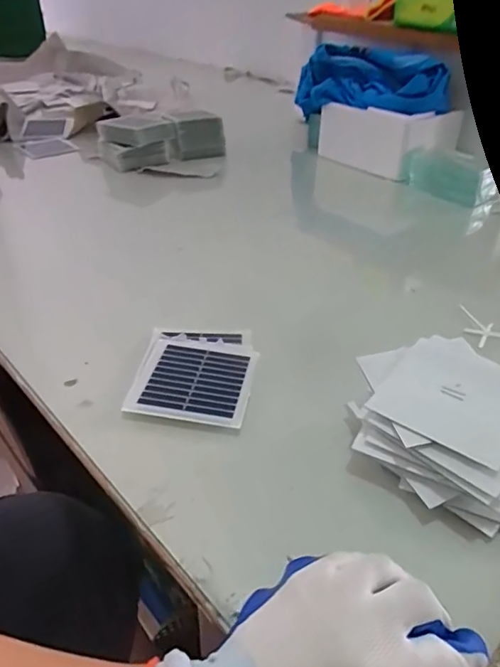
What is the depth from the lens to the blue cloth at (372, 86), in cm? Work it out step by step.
Opposite edges: (298, 82), (450, 75)
Real size across the view ≈ 27.5 cm
Size in the image = √((450 - 298)² + (82 - 75)²) = 152 px
Focal length ≈ 500 px
Distance = focal length × real size / size in the image = 500 × 27.5 / 152 = 90.5 cm
